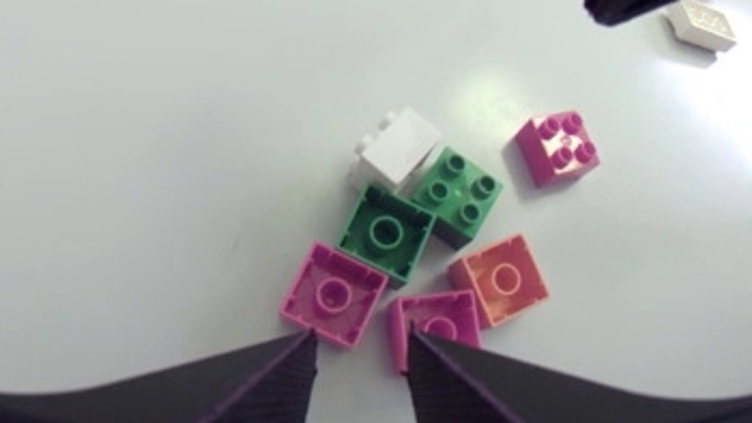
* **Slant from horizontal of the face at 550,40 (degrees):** 0 deg
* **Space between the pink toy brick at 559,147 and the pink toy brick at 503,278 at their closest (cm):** 4.0 centimetres
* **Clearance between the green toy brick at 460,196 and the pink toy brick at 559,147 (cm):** 3.4 centimetres
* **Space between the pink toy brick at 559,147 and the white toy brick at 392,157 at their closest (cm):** 5.5 centimetres
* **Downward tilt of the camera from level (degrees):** 68 deg
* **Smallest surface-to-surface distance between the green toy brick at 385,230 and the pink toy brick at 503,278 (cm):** 1.5 centimetres
